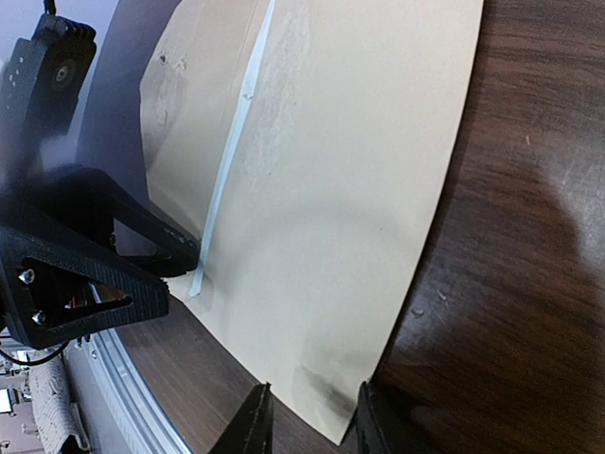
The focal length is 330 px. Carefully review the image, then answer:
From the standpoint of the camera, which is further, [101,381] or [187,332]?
[101,381]

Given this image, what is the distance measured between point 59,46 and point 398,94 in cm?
13.1

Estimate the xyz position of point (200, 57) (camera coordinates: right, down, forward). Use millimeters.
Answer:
(-59, -98, 166)

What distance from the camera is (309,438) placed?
0.108 metres

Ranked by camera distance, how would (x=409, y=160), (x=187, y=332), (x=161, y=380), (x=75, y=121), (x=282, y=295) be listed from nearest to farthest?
(x=409, y=160) < (x=282, y=295) < (x=187, y=332) < (x=161, y=380) < (x=75, y=121)

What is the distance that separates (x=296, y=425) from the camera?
113mm

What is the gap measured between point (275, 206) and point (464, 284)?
0.232ft

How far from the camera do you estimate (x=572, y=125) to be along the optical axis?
57mm

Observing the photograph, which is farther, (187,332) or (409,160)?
(187,332)

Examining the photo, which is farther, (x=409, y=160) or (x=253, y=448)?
(x=409, y=160)

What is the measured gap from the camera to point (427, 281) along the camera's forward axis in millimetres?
83

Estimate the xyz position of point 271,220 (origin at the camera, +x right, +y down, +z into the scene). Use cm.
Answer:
(-1.2, -0.2, 12.2)

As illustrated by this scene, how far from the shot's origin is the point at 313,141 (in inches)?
4.28

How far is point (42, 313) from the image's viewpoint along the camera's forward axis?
0.110 metres

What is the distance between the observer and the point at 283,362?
0.116 metres

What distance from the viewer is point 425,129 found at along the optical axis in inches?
3.26

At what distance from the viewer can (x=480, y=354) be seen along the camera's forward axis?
0.072 m

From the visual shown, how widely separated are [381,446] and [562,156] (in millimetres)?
79

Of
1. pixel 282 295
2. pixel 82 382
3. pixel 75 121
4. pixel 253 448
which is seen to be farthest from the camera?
pixel 75 121

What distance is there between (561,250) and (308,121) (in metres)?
0.088

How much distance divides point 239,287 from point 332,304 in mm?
48

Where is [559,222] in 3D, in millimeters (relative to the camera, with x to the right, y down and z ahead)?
(60, -1, 60)

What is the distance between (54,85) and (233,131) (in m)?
0.086
